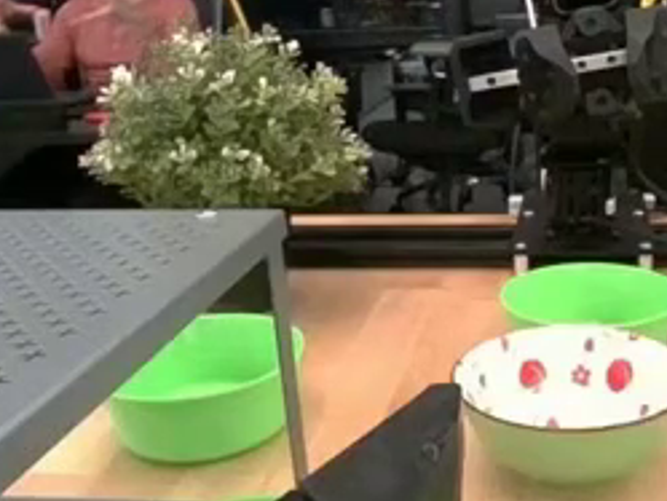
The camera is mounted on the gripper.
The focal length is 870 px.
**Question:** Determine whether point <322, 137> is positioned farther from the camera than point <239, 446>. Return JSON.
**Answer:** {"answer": true}

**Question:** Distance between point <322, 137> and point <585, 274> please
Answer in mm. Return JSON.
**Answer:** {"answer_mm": 218}

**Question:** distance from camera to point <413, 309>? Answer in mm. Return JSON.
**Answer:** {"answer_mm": 695}

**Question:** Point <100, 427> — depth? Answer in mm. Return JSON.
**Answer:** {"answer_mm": 550}

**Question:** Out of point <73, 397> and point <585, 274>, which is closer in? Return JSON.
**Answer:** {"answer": "point <73, 397>"}

